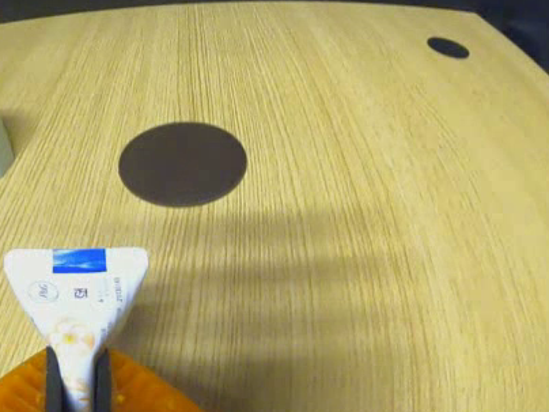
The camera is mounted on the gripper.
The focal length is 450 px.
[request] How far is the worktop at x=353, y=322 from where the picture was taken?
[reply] It's roughly 22.1 cm from the lens.
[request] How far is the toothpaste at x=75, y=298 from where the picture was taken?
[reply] It's roughly 13.6 cm from the lens.
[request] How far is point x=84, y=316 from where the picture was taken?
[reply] It's roughly 13.2 cm from the lens.
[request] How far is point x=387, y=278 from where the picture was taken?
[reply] It's roughly 24.2 cm from the lens.
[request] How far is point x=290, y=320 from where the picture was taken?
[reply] It's roughly 21.8 cm from the lens.
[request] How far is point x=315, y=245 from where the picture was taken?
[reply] It's roughly 25.2 cm from the lens.
